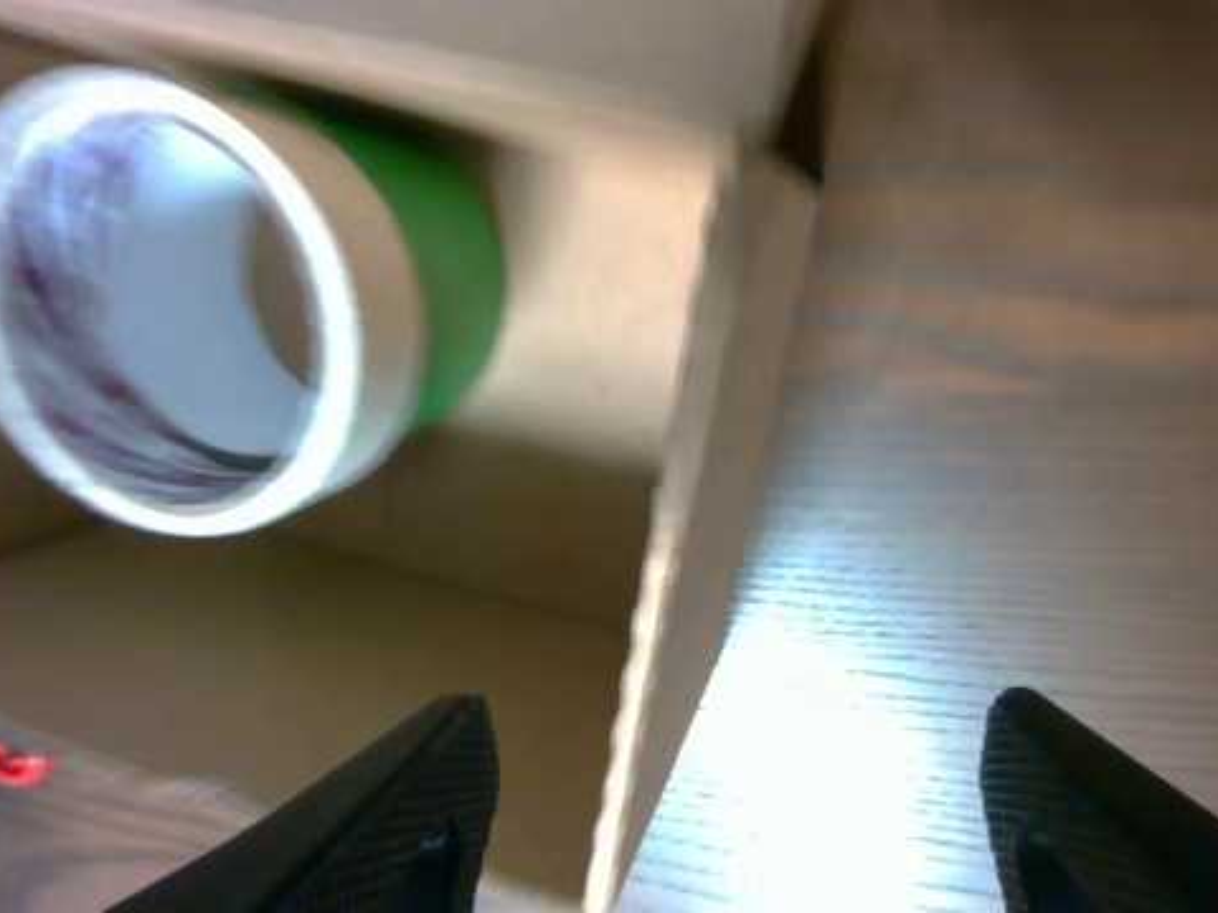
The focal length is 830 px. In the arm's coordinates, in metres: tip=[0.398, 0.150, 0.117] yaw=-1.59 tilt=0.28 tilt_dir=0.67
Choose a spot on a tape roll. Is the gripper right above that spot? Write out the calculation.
Tape roll: at (120, 176)
Spot straight below the gripper: (826, 485)
Error right in the image ≈ -0.156 m
Error up in the image ≈ 0.076 m
Image right, in the arm's axes = (cos(yaw), sin(yaw)) = (cos(-1.59), sin(-1.59)) = (-0.019, -1.000)
Image up, in the arm's axes = (-sin(yaw), cos(yaw)) = (1.000, -0.019)
Move = error right * image right + error up * image up = -0.156 * (-0.019, -1.000) + 0.076 * (1.000, -0.019) = (0.079, 0.155) m
New position = tip + move = (0.398, 0.150) + (0.079, 0.155) = (0.477, 0.305) m
Distance to move = sqrt(0.079^2 + 0.155^2) = 0.174 m
Lined up (within 0.02 m)? 0.174 >= 0.02, so no
